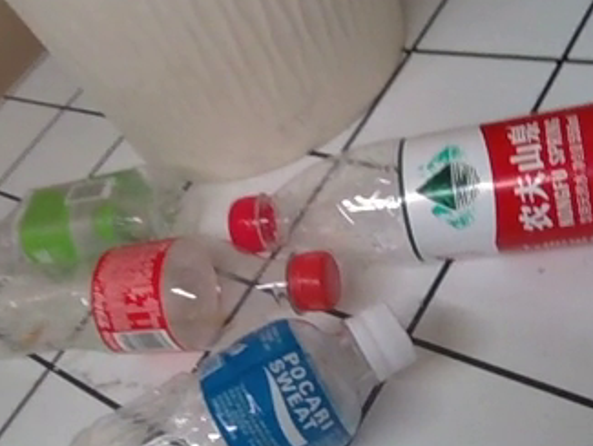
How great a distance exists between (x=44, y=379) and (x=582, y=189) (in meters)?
0.318

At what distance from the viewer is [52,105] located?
0.648 meters

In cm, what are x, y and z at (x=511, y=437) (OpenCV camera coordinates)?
(9.0, 9.1, 31.3)

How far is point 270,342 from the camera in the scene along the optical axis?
30.9cm

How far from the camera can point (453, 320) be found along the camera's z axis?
358mm

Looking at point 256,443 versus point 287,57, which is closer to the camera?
point 256,443

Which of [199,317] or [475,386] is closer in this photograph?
[475,386]

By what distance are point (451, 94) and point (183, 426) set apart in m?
0.270

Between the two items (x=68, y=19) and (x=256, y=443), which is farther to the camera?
(x=68, y=19)

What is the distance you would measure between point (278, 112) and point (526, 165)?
167 mm

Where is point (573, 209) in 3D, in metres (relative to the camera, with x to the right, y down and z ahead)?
(0.117, -0.006, 0.322)

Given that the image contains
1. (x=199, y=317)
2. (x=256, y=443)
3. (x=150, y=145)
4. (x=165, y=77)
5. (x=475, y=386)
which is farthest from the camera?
(x=150, y=145)

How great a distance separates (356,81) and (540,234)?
0.572 ft

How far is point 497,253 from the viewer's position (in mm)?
352

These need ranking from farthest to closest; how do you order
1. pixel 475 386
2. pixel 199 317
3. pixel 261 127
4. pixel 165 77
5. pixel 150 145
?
1. pixel 150 145
2. pixel 261 127
3. pixel 165 77
4. pixel 199 317
5. pixel 475 386

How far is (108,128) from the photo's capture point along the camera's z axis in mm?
585

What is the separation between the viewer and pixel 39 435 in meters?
0.404

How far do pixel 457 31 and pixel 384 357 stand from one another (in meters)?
0.268

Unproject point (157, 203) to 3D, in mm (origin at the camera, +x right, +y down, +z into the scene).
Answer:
(-85, -12, 434)

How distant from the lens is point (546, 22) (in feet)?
1.543

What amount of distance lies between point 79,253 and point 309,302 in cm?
16.0

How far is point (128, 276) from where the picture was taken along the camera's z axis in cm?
36.9

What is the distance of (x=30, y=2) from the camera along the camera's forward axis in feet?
1.271
